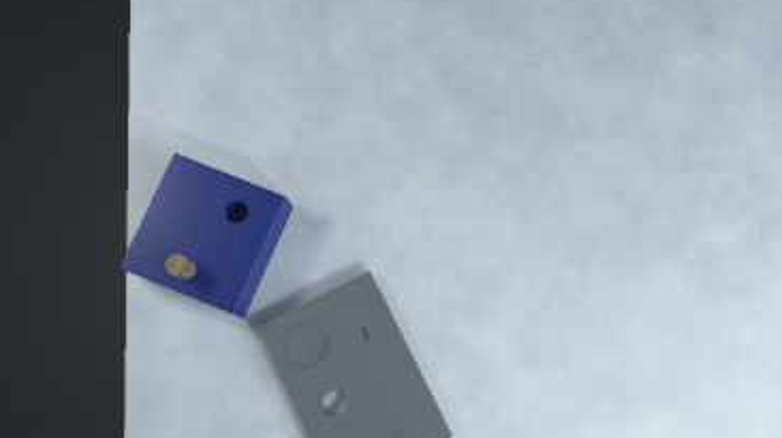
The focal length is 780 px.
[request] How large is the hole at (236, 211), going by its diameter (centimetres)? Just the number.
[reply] 2
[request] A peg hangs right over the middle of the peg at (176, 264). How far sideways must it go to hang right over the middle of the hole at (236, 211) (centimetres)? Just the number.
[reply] 8
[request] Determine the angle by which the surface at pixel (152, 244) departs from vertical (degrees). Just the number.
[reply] 90
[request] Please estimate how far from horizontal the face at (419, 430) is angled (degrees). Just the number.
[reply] 0
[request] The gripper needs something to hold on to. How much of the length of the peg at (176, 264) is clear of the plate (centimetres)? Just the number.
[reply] 3
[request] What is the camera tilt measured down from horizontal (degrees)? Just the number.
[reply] 77
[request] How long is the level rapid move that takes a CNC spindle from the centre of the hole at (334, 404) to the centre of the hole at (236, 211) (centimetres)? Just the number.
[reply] 22
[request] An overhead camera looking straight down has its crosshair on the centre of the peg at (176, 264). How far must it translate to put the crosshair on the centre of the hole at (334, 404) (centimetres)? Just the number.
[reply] 20
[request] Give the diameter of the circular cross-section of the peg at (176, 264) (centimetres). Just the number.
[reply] 2
